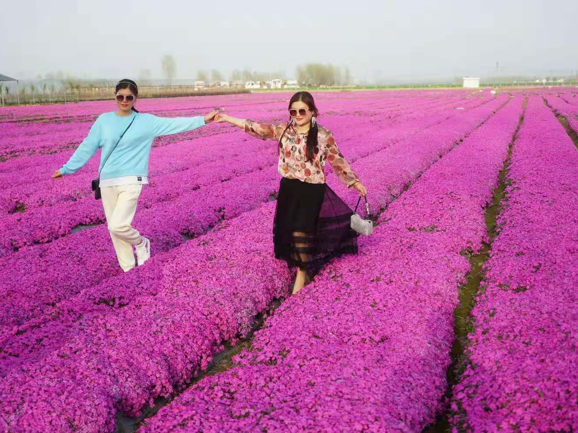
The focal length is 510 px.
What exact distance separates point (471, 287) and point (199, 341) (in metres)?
4.19

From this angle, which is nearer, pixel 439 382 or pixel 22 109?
pixel 439 382

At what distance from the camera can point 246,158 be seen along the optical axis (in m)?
19.9

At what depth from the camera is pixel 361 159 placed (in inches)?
733

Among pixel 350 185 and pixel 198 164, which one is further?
pixel 198 164

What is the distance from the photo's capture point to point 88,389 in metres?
4.54

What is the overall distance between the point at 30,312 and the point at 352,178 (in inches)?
181

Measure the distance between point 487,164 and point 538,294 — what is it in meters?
11.1

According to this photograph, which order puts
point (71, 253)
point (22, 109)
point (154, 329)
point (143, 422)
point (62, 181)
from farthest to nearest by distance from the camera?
1. point (22, 109)
2. point (62, 181)
3. point (71, 253)
4. point (154, 329)
5. point (143, 422)

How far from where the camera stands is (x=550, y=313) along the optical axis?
216 inches

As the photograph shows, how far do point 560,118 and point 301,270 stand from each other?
37627mm

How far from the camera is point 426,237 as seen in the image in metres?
8.80

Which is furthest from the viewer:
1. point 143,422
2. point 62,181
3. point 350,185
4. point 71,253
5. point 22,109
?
point 22,109

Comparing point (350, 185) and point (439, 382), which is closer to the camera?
point (439, 382)

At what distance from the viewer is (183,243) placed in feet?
32.4

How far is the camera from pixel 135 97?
23.2ft

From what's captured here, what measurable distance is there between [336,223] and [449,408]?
9.63ft

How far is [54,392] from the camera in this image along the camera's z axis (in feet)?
14.5

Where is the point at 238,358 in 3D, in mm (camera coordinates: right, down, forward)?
(-539, 1511, 5400)

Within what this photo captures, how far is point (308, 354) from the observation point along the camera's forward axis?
5064 mm

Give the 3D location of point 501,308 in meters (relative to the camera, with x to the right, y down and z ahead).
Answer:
(2.40, 1.04, 5.84)

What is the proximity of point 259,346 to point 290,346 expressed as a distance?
0.38m

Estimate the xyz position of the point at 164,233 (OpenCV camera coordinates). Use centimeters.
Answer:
(-248, 34, 1011)
